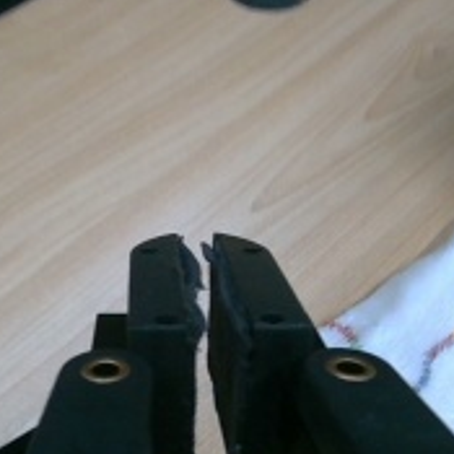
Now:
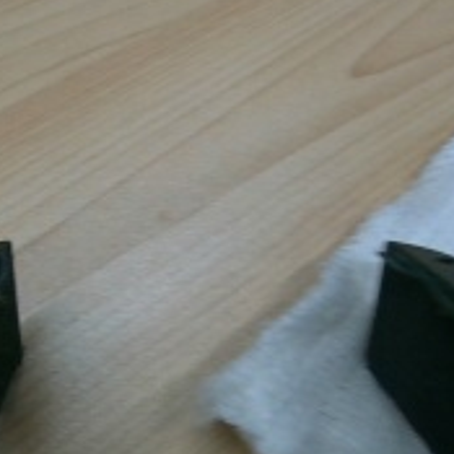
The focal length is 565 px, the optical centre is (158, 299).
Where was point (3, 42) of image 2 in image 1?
[47, 214]
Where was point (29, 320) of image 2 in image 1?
hidden
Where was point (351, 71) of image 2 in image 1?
[251, 208]
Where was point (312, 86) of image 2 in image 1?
[229, 220]
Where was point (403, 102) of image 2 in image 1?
[282, 224]
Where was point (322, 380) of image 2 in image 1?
hidden
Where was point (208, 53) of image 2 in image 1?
[167, 206]
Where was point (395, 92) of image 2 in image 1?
[277, 218]
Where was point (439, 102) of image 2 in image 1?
[303, 221]
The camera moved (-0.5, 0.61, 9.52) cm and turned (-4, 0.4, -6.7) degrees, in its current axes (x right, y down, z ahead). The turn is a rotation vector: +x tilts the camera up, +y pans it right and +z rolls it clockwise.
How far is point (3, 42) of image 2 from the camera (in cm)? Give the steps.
Same point in image 1: (47, 214)
Lens distortion: small
With the camera's turn undone = (47, 214) rotated by (4, -0.4, 6.7) degrees = (55, 160)
Disparity in y = 160 - 42 = 118 px
Pixels from centre = 160 - 299 = -139 px
Depth = (focal length * move down - pixels from centre * move ahead) / disparity = (565 * 0.61 - (-139) * 9.52) / 118 = (344.65 - (-1323.28)) / 118 = 1667.93 / 118 = 14.1 cm
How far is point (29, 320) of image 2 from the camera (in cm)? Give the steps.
Same point in image 1: hidden, so can't triangulate
Estimated depth: about 10.7 cm
